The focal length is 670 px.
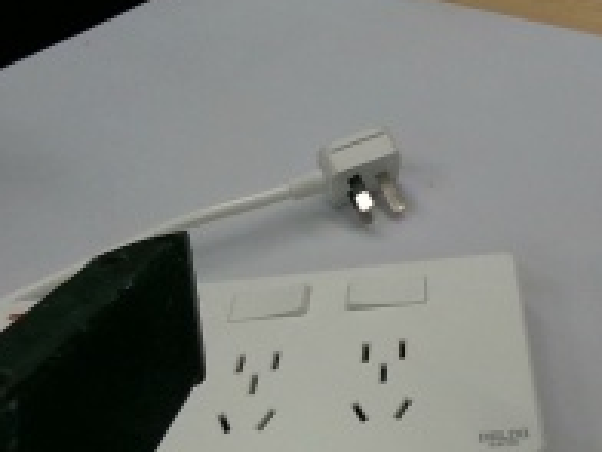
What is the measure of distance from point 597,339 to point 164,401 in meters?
0.19

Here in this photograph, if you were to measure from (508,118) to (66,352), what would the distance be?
1.046 feet

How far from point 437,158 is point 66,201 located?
202mm

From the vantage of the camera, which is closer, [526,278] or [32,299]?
[526,278]

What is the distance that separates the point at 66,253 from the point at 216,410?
6.32 inches

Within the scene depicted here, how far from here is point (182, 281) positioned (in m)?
0.09

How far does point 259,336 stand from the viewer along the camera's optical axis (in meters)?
0.25

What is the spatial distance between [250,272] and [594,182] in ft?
0.54

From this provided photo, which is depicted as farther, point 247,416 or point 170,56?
point 170,56

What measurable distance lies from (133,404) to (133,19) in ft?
1.78

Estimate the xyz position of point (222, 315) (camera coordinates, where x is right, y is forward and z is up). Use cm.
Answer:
(-2.7, 25.9, -3.3)

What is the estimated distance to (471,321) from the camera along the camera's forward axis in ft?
0.74

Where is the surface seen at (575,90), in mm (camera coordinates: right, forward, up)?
(155, 355, 77)

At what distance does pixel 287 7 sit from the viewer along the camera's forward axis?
0.53 meters

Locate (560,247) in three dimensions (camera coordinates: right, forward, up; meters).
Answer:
(0.110, 0.271, -0.009)

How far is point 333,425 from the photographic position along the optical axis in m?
0.21

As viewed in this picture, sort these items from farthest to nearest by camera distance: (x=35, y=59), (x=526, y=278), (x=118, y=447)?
(x=35, y=59) > (x=526, y=278) > (x=118, y=447)

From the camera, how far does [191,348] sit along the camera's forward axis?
94mm

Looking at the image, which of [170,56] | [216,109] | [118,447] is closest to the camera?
[118,447]

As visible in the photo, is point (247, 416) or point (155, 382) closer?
point (155, 382)

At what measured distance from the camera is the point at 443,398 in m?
0.21

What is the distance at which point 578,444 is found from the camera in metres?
0.21

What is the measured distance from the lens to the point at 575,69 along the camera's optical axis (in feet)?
1.22
